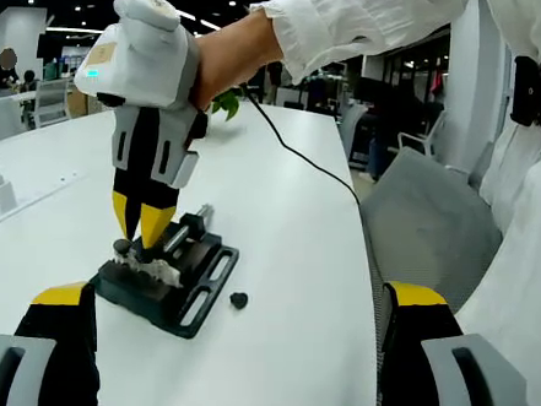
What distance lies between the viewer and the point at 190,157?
0.189 m

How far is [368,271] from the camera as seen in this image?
13.85 inches

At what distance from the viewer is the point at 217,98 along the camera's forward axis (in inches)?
30.12

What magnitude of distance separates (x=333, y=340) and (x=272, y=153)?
61.7 cm

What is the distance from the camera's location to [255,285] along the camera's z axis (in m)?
0.304

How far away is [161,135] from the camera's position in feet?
0.594

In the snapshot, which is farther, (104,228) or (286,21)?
(104,228)

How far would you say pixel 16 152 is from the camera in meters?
0.493

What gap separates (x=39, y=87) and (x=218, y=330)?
3.404 m

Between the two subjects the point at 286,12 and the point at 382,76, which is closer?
the point at 286,12

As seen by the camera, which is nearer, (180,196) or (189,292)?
(189,292)

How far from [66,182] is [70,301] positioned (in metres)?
0.506

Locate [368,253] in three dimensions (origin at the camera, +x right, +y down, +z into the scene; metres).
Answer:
(0.163, 0.084, 0.402)

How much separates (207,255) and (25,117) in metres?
3.560

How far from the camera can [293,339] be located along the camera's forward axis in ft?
0.790

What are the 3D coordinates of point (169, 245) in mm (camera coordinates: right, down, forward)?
(-114, 51, 281)

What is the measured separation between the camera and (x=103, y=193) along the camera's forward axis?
0.418 m
